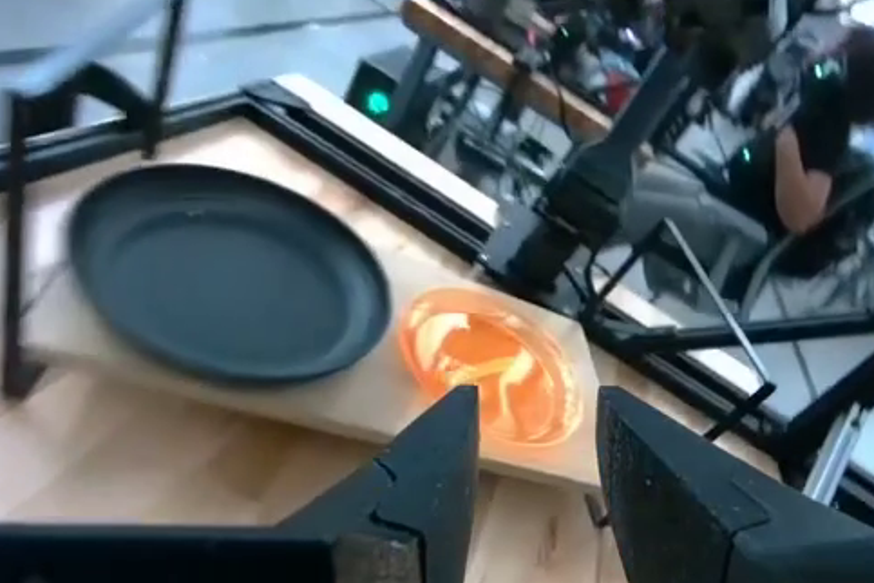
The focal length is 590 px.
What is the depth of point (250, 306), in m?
0.358
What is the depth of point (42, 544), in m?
0.034
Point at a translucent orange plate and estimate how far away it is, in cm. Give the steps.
Pixel: (471, 343)
Edge pixels: (409, 307), (574, 428)
Span in pixels = sqrt((574 - 409)^2 + (428 - 307)^2) = 205 px
True span ≈ 15.6 cm
Depth = focal length * true span / span in pixels = 590 * 15.6 / 205 = 44.9 cm
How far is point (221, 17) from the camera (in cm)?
296.0
